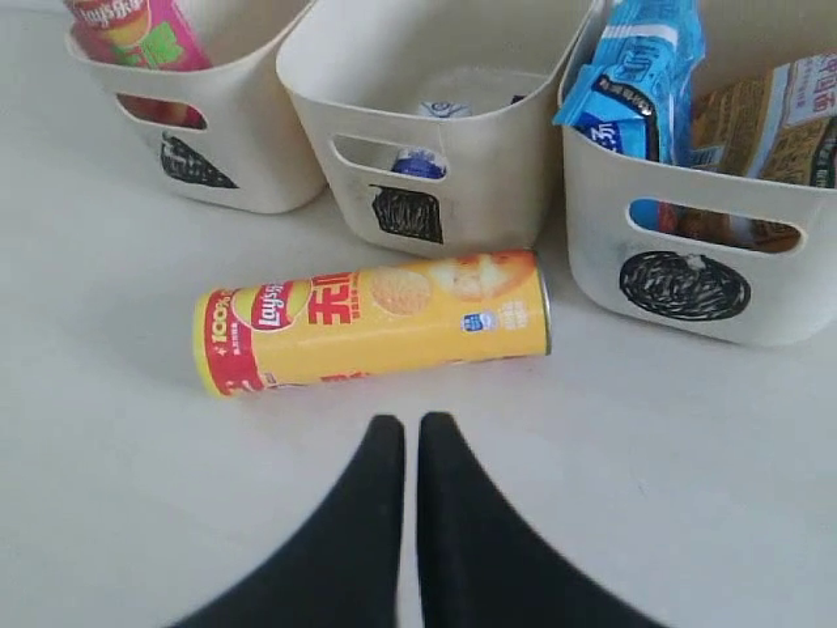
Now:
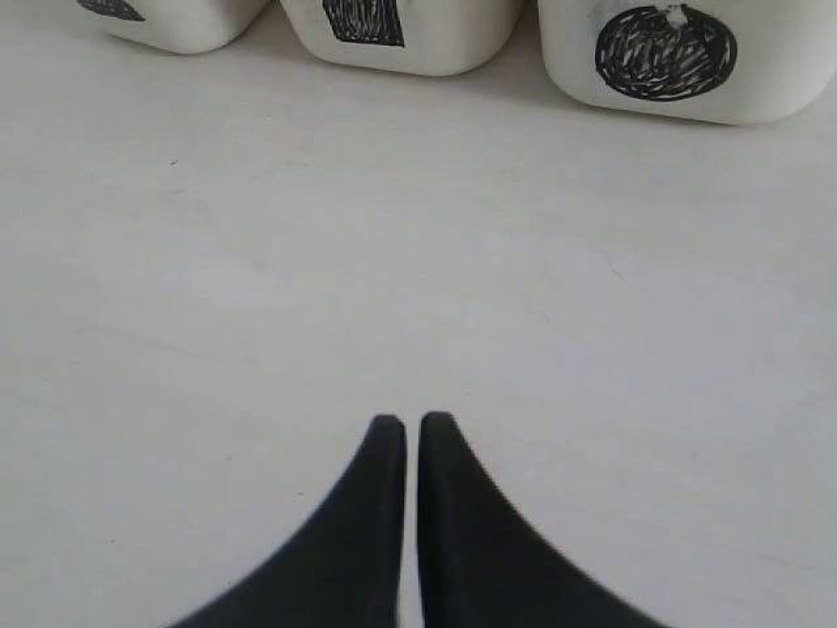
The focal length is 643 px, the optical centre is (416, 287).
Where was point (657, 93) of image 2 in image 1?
[676, 313]
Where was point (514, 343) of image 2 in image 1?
hidden
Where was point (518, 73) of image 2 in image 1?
[546, 271]
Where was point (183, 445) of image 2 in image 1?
out of view
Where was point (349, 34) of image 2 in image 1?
[393, 228]
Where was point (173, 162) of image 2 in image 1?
hidden
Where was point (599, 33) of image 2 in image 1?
[624, 262]
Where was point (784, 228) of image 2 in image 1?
[796, 456]
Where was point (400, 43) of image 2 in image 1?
[439, 241]
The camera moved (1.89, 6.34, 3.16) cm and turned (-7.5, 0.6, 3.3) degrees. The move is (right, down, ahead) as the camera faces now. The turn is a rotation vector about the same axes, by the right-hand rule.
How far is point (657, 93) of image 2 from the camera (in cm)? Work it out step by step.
Same point in image 1: (676, 313)
Lens distortion: small
Without the rotation = (676, 313) rotated by (7.5, -0.6, -3.3) degrees = (668, 214)
Parallax in y = 214 - 93 = 121 px
Pixels from centre = 214 - 287 = -73 px
Depth = (focal length × move down - pixels from centre × move ahead) / parallax = (643 × 6.34 - (-73) × 3.16) / 121 = (4076.62 - (-230.68)) / 121 = 4307.3 / 121 = 35.6 cm
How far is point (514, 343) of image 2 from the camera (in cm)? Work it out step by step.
Same point in image 1: hidden, so can't triangulate
Depth by eye ≈ 32.9 cm
